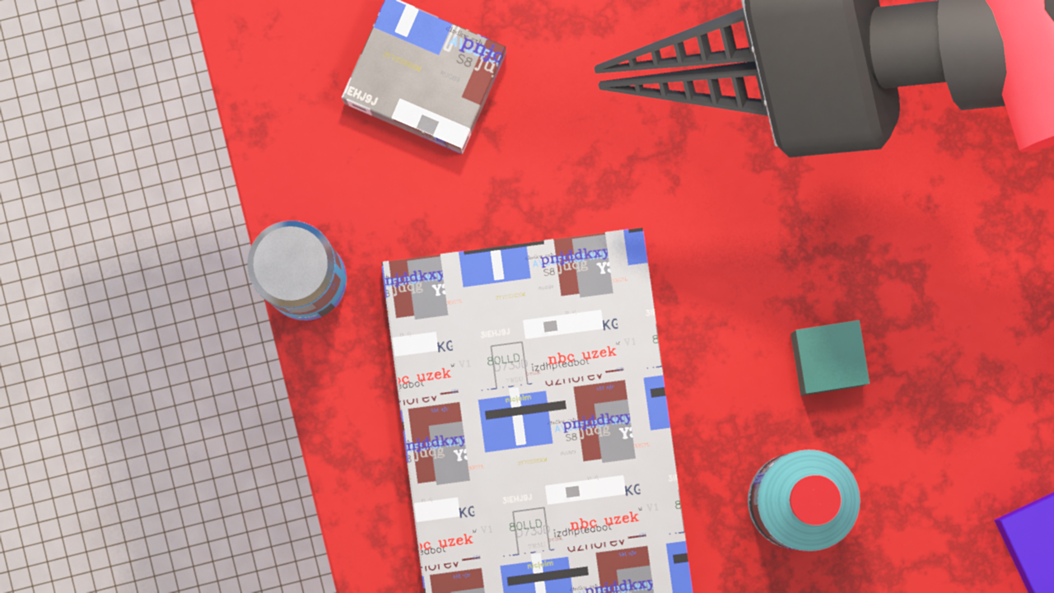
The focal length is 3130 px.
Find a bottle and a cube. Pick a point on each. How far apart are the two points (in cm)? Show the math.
Bottle: pixel (804, 500), depth ≈ 187.6 cm
Cube: pixel (829, 357), depth ≈ 198.5 cm
Offset in the image plane ≈ 8.7 cm
Depth offset = 198.5 - 187.6 = 10.9 cm
Total distance = √(offset in the image plane² + depth offset²) = √(8.7² + 10.9²) = 13.9 cm
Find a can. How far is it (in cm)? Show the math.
Location: (296, 270)
Edges: (266, 301), (327, 240)
Apparent size = √((327 - 266)² + (301 - 240)²) = 86 px
Actual size ≈ 5.2 cm
Distance = focal length × actual size / apparent size = 3130 × 5.2 / 86 = 189.3 cm
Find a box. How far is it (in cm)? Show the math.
Location: (424, 74)
Edges: (363, 48), (485, 100)
Apparent size = √((485 - 363)² + (100 - 48)²) = 133 px
Actual size ≈ 8.5 cm
Distance = focal length × actual size / apparent size = 3130 × 8.5 / 133 = 200.0 cm
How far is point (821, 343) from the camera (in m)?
1.986
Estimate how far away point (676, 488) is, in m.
1.999
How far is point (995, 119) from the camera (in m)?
2.037
